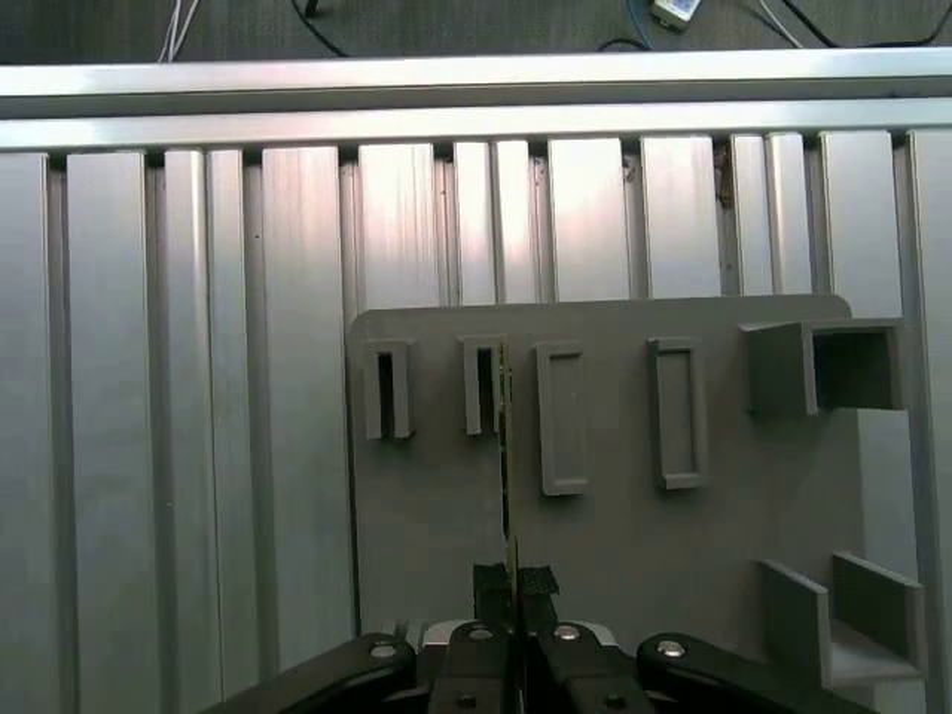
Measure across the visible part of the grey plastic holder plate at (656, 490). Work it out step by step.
True span: about 20.6 cm
Edges: (354, 476), (859, 476)
Span in pixels = 859 - 354 = 505 px
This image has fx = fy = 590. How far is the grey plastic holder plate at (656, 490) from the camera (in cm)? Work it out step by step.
Depth = focal length * true span / span in pixels = 590 * 20.6 / 505 = 24.1 cm
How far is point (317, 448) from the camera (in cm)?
23.9
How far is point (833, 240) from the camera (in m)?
0.251
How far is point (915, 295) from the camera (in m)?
0.254
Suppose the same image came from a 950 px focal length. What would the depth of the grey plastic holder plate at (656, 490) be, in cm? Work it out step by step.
Depth = focal length * true span / span in pixels = 950 * 20.6 / 505 = 38.8 cm
